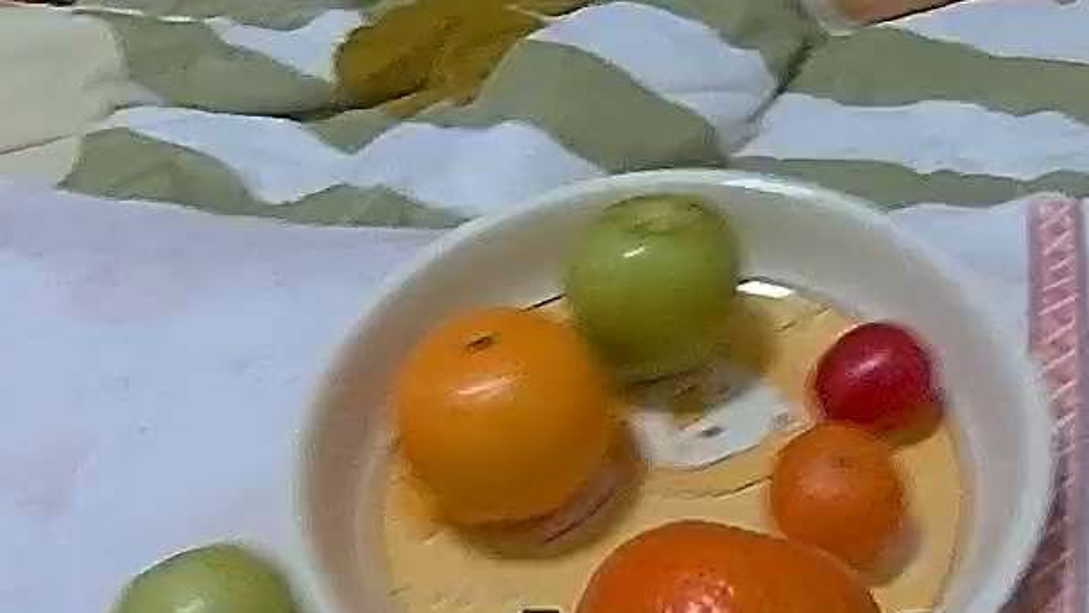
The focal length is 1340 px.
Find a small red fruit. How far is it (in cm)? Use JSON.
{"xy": [878, 375], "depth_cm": 36.1}
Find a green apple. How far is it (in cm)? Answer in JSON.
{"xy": [654, 282], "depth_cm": 36.3}
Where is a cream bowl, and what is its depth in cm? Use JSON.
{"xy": [364, 393], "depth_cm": 37.2}
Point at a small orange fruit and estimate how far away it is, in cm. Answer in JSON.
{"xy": [839, 488], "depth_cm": 32.7}
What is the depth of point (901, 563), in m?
0.341
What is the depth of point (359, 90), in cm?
83.0
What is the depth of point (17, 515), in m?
0.373
